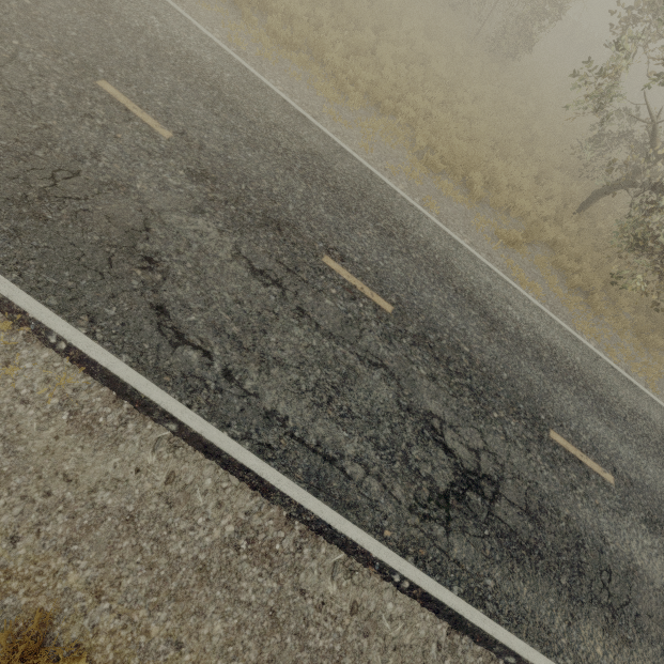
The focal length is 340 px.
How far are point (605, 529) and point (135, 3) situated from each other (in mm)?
14407

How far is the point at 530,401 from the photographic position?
710cm

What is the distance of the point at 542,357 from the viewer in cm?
799

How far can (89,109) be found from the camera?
5.69 m

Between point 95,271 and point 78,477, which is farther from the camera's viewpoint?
point 95,271

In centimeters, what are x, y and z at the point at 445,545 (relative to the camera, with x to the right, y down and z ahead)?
(168, 317, 505)

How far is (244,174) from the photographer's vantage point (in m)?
6.51

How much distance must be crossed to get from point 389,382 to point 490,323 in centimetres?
335

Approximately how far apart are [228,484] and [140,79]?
7.41 meters

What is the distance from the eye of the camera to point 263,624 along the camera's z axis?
3924 mm

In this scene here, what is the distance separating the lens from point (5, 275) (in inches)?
167

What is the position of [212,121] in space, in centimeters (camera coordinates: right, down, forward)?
(-237, -417, 680)

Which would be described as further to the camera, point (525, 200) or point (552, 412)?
point (525, 200)

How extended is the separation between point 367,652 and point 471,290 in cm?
683

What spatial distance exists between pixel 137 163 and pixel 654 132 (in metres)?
13.3

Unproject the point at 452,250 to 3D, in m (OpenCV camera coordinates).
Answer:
(2.97, -2.00, 8.46)

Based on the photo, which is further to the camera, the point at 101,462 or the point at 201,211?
the point at 201,211

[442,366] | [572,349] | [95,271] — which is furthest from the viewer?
[572,349]

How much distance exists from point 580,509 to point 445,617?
352 cm

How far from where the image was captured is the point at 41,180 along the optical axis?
4.87 meters

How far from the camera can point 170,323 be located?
4772mm

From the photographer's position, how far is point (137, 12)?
7362 mm

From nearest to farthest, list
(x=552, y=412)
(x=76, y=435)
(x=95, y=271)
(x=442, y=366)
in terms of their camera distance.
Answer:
(x=76, y=435) < (x=95, y=271) < (x=442, y=366) < (x=552, y=412)
